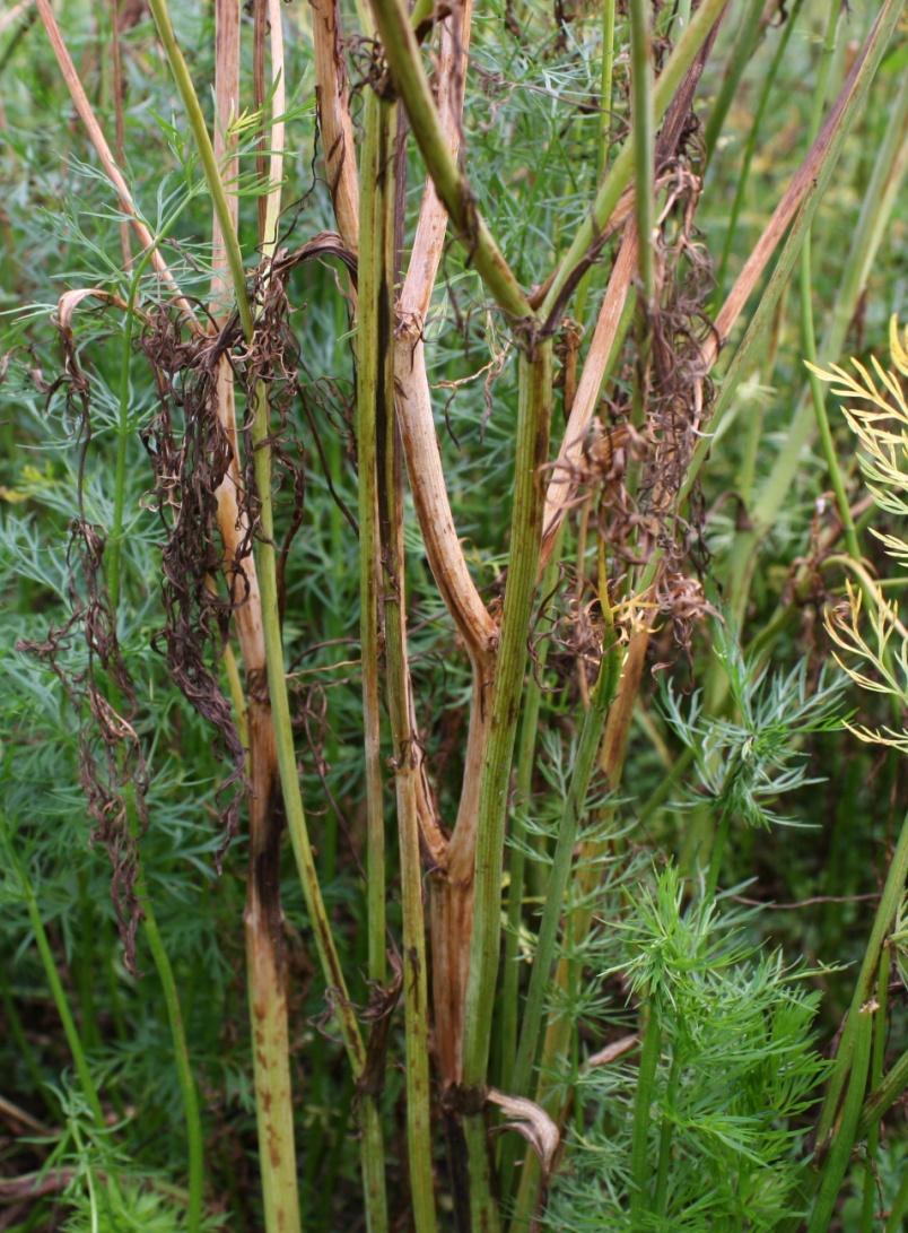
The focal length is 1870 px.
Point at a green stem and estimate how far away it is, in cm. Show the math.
Pixel: (368, 510)
Opposite edges: (368, 96), (375, 978)
Size in pixels = sqrt((375 - 368)**2 + (978 - 96)**2) = 882 px
True size ~ 28.2 cm
Depth = focal length * true size / size in pixels = 1870 * 28.2 / 882 = 59.8 cm
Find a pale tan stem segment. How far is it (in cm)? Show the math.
Pixel: (587, 391)
Opposite edges: (541, 566), (633, 224)
Size in pixels = sqrt((633 - 541)**2 + (566 - 224)**2) = 354 px
True size ~ 11.7 cm
Depth = focal length * true size / size in pixels = 1870 * 11.7 / 354 = 61.8 cm
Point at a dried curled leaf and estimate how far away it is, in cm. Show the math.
Pixel: (529, 1126)
Opposite edges: (494, 1087), (555, 1156)
Size in pixels = sqrt((555 - 494)**2 + (1156 - 1087)**2) = 92 px
True size ~ 3.2 cm
Depth = focal length * true size / size in pixels = 1870 * 3.2 / 92 = 65.0 cm
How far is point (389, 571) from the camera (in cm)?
61.6
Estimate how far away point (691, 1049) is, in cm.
61.6
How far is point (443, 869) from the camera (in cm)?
65.6
